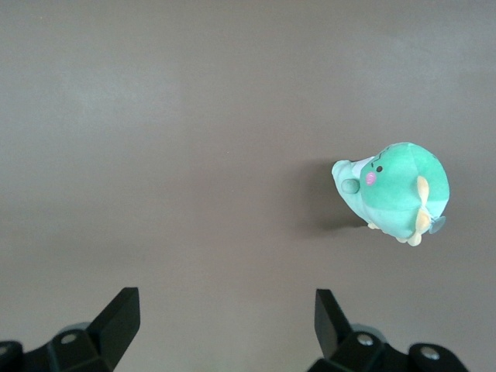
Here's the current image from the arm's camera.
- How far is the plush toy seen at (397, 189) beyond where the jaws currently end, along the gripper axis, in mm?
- ~201 mm.
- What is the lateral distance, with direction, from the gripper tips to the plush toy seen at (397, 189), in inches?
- 7.5 in to the right.
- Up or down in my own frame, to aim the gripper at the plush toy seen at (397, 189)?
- Up.
